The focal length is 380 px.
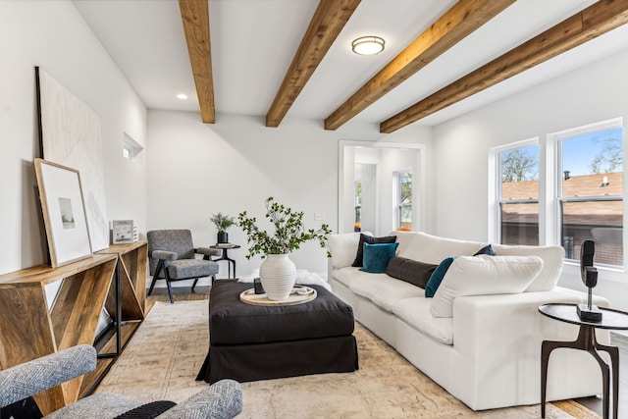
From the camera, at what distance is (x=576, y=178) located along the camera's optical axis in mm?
4145

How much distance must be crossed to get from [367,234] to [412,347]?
204 centimetres

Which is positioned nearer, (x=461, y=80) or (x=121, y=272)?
(x=121, y=272)

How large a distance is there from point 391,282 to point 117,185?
298 cm

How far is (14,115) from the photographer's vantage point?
6.72 ft

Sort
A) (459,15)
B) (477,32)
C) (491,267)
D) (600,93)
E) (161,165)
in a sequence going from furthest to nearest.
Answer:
(161,165)
(600,93)
(477,32)
(459,15)
(491,267)

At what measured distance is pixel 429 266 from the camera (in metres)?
3.23

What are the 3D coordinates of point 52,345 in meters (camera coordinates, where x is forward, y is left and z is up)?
(1.71, 1.18, -0.62)

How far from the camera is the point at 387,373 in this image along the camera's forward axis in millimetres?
2549

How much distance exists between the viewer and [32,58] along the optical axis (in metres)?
2.23

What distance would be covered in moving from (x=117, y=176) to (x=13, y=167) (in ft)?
6.69

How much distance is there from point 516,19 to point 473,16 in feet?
2.18

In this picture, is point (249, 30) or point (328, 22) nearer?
point (328, 22)

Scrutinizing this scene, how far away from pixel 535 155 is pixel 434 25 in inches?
101

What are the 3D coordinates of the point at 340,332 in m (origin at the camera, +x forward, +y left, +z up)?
(2.55, -0.18, -0.82)

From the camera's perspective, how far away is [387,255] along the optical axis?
3971mm

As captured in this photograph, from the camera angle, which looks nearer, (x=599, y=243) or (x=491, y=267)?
(x=491, y=267)

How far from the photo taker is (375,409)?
2100 millimetres

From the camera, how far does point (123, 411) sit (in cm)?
119

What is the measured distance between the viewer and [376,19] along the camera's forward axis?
293 centimetres

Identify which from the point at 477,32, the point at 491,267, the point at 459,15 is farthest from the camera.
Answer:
the point at 477,32

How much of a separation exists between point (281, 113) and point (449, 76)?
2.14 metres

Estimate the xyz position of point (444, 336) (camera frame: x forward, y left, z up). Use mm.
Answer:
(2248, -777, -751)
